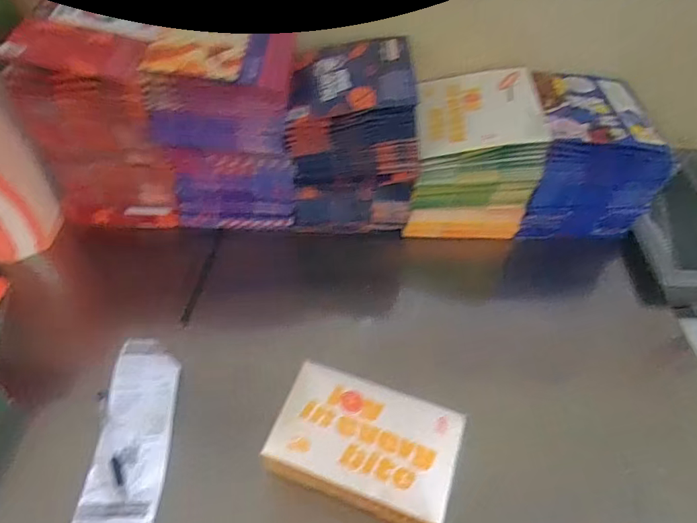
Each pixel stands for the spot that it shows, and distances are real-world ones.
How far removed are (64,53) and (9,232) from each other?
10.28 inches

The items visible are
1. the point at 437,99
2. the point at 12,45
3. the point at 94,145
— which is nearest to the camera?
the point at 12,45

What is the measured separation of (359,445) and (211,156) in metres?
0.403

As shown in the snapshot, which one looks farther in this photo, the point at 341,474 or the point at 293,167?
the point at 293,167

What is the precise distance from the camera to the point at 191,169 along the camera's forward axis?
64.9 cm

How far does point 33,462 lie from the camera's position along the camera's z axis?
593 millimetres

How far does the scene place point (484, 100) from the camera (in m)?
0.676

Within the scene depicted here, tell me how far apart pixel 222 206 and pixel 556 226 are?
0.480 metres

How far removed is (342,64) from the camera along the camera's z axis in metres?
0.654

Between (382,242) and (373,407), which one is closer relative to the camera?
(373,407)

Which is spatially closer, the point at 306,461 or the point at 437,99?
the point at 306,461

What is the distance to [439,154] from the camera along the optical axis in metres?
0.635

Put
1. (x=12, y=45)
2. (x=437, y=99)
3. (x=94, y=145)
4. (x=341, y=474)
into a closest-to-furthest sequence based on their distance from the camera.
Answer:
1. (x=341, y=474)
2. (x=12, y=45)
3. (x=94, y=145)
4. (x=437, y=99)

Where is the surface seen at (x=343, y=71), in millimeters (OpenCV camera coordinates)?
(-7, -249, 641)

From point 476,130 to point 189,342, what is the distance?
18.22 inches

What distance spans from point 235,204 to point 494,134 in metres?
0.362

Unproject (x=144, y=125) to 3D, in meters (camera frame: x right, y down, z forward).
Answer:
(-0.253, -0.168, 0.593)

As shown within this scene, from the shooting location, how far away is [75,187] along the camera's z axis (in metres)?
0.669

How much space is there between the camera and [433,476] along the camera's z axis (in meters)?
0.452

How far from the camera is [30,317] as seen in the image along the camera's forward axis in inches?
29.27

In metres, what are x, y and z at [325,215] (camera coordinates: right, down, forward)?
(-0.034, -0.067, 0.714)

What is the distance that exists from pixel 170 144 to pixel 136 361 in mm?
274

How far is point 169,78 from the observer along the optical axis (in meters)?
0.539
